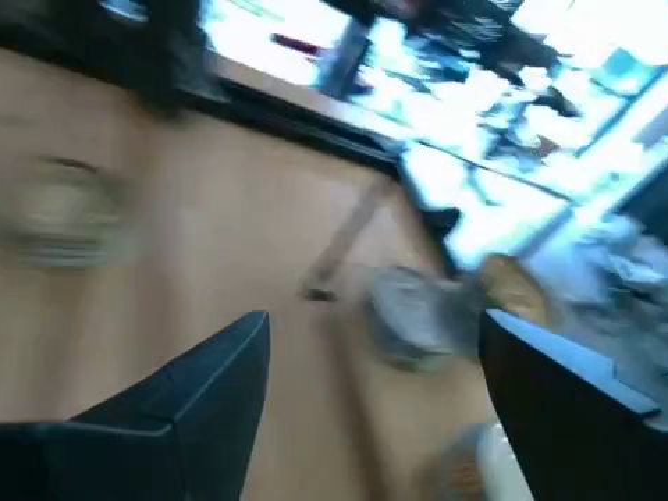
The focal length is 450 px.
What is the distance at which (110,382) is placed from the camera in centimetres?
28.3

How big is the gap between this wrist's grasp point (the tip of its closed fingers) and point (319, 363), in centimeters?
27.9

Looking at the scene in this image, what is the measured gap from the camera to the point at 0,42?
0.456 meters

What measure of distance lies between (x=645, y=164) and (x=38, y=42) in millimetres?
4116

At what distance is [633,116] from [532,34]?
121.5 centimetres

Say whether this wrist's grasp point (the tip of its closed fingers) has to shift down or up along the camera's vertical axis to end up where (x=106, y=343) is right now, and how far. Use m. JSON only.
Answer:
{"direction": "down", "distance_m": 0.042}

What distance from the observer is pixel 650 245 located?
324.7 centimetres

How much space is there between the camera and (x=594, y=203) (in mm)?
3771

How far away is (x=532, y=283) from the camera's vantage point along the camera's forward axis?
41.9cm

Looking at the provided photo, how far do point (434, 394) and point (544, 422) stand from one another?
28.8 centimetres

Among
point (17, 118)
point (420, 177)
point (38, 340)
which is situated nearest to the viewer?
point (38, 340)

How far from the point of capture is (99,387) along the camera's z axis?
0.278m

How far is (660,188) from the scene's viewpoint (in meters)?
3.331

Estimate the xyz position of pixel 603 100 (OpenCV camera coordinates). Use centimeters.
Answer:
(205.0, -113.9, 339.9)

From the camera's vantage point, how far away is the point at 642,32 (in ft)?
10.414

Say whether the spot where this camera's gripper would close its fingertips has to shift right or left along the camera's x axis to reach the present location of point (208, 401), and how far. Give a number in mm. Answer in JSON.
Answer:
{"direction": "left", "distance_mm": 31}

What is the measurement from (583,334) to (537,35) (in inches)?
77.88

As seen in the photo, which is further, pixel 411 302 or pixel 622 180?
pixel 622 180

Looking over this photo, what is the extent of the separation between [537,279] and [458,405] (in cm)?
15.5

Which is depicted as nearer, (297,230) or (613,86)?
(297,230)

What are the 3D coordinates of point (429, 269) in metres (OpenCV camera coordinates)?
(0.119, 0.023, 0.562)

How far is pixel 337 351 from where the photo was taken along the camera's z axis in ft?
1.300

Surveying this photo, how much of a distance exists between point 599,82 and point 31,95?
3.826 metres

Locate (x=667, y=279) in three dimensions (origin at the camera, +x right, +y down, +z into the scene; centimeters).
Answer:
(227.0, 19.4, 302.9)

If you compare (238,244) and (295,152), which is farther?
(295,152)

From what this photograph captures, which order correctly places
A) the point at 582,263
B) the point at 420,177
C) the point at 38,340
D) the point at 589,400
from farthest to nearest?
the point at 582,263 → the point at 420,177 → the point at 38,340 → the point at 589,400

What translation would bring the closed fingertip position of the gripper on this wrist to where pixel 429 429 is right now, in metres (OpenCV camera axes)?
(0.057, 0.110, 0.216)
